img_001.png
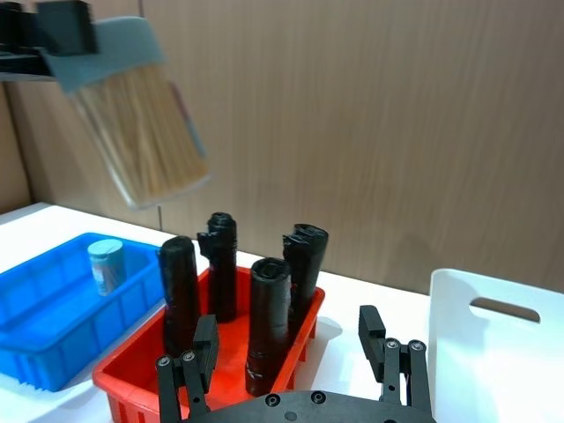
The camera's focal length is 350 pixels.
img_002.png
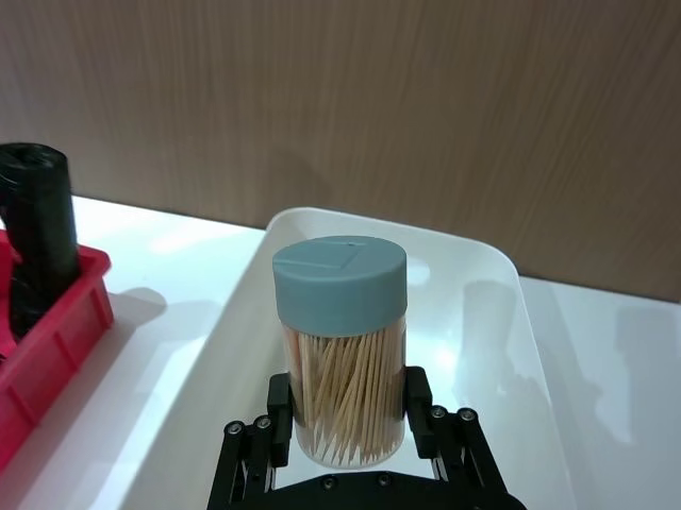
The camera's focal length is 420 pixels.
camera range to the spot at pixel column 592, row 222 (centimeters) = 43.9
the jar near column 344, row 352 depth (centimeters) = 12.6
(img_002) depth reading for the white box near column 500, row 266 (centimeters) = 32.3
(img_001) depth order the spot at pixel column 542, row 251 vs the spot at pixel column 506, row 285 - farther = spot at pixel column 542, row 251
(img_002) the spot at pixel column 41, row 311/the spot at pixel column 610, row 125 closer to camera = spot at pixel column 41, row 311
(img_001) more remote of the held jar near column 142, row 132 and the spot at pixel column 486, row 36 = spot at pixel column 486, row 36
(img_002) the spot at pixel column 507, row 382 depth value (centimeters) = 28.4
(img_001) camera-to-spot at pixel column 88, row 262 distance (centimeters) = 58.8
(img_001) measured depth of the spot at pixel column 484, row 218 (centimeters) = 51.9
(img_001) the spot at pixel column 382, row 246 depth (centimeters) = 59.3
